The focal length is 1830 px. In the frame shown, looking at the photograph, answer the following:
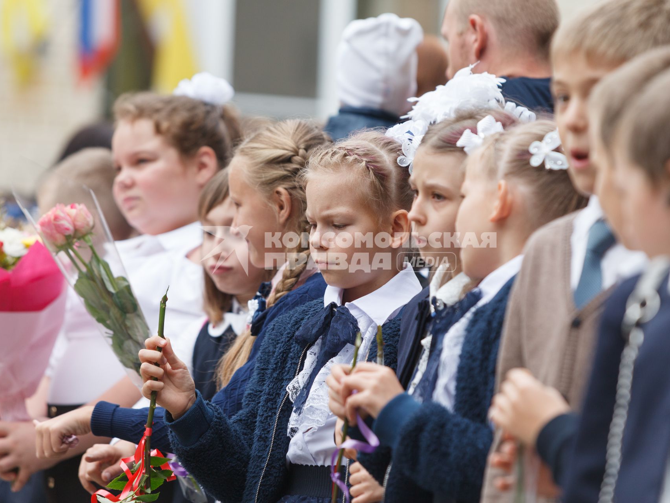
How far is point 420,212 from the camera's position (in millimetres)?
4671

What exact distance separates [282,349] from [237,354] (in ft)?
2.96

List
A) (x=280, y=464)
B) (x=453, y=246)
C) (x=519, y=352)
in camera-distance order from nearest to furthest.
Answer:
(x=519, y=352), (x=453, y=246), (x=280, y=464)

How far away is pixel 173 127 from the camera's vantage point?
8.54 metres

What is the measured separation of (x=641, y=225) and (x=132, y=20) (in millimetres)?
17788

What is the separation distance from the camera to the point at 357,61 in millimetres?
8835

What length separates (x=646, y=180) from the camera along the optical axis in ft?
9.71

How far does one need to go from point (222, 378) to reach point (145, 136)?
7.45 feet

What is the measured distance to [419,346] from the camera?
15.3ft

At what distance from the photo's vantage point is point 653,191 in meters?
2.96

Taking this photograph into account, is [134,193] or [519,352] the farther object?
[134,193]

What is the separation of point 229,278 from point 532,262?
3390 mm

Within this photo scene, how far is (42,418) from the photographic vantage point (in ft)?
27.0

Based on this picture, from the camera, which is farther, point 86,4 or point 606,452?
point 86,4

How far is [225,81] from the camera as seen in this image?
8.94 meters

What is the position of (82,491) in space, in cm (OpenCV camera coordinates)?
(-108, 102, 778)

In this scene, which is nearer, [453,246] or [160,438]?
[453,246]

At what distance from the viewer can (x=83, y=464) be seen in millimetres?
6717

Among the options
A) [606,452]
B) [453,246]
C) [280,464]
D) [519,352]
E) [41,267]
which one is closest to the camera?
[606,452]

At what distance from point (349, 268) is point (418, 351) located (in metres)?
0.68

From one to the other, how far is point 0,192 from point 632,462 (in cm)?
609

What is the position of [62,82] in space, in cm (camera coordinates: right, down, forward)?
(-299, -185, 2011)

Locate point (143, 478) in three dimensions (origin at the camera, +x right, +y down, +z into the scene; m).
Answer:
(-0.58, 0.69, 5.55)
